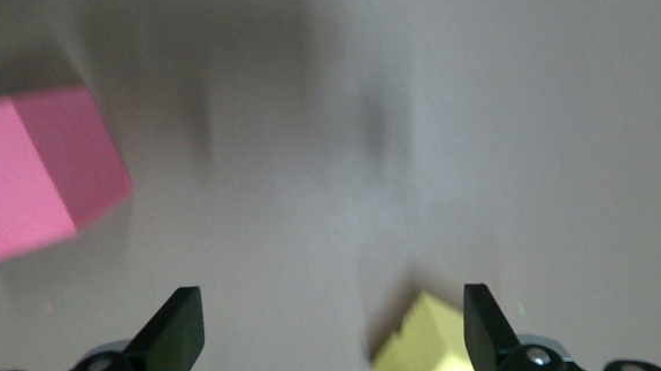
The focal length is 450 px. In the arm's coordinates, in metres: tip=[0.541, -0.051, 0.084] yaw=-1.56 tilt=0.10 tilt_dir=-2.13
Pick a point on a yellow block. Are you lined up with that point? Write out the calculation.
Yellow block: pixel (423, 369)
Spot straight below the gripper: (329, 214)
Offset right in the image: about 0.044 m
Offset up in the image: about -0.066 m
Image right, in the arm's axes = (cos(yaw), sin(yaw)) = (cos(-1.56), sin(-1.56)) = (0.011, -1.000)
Image up, in the arm's axes = (-sin(yaw), cos(yaw)) = (1.000, 0.011)
Move = offset right * image right + offset up * image up = 0.044 * (0.011, -1.000) + (-0.066) * (1.000, 0.011) = (-0.066, -0.045) m
Goal = tip + move = (0.541, -0.051) + (-0.066, -0.045) = (0.475, -0.096) m
Distance to move = sqrt((-0.066)^2 + (-0.045)^2) = 0.080 m
Lined up (within 0.02 m)? 0.080 >= 0.02, so no
